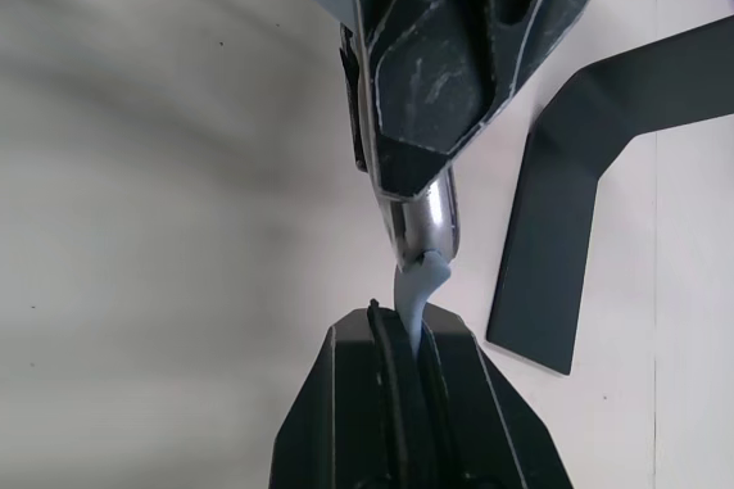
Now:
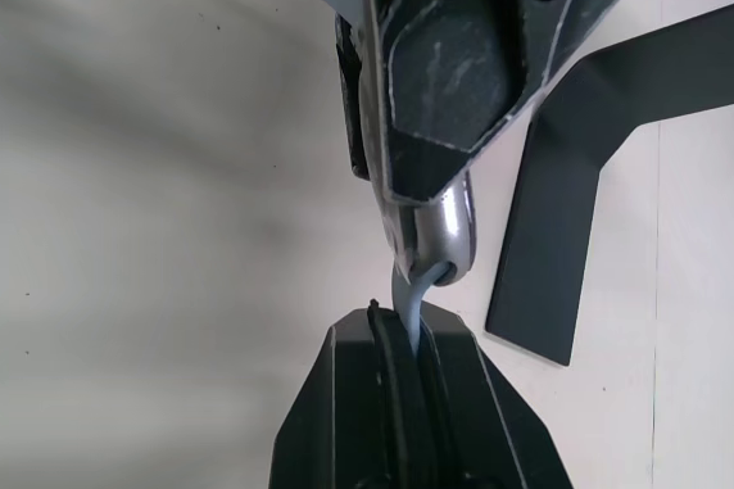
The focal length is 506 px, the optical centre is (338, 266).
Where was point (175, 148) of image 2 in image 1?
[181, 154]
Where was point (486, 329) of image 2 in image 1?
[487, 338]
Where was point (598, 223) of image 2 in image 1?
[597, 232]
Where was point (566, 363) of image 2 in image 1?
[567, 372]
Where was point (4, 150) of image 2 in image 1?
[14, 155]
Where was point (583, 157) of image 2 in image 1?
[581, 166]
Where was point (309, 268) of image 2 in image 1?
[313, 274]
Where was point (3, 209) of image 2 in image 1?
[12, 213]
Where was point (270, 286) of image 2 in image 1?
[274, 291]
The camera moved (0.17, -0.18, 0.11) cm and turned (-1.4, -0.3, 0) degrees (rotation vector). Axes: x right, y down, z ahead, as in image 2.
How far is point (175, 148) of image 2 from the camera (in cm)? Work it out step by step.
In image 1: (181, 154)
Lens distortion: small
Without the rotation = (181, 154) rotated by (1.4, 0.3, 0) degrees = (183, 141)
Disparity in x = 183 - 175 = 8 px, too small to triangulate
Depth by eye ~ 11.9 cm
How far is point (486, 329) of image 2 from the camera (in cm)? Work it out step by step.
In image 1: (487, 338)
Lens distortion: small
Without the rotation = (487, 338) rotated by (1.4, 0.3, 0) degrees = (489, 326)
Disparity in x = 489 - 486 = 3 px, too small to triangulate
Depth by eye ~ 18.7 cm
